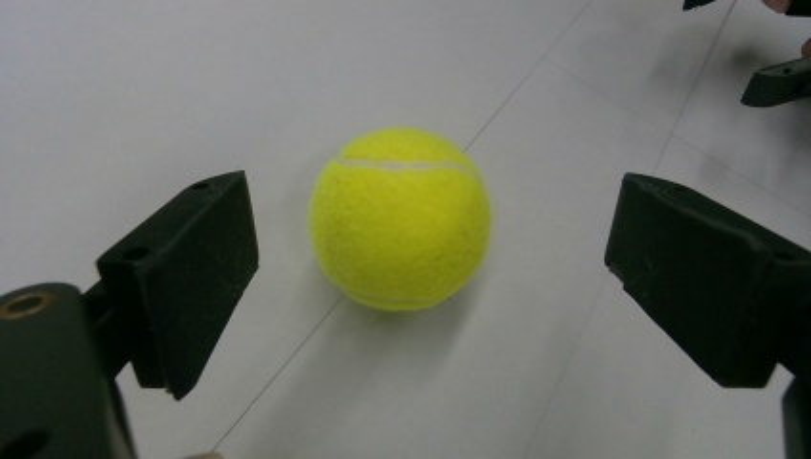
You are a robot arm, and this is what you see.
the tennis ball at column 400, row 220 measured width: 6 cm
camera-to-tennis ball at column 400, row 220 distance: 13 cm
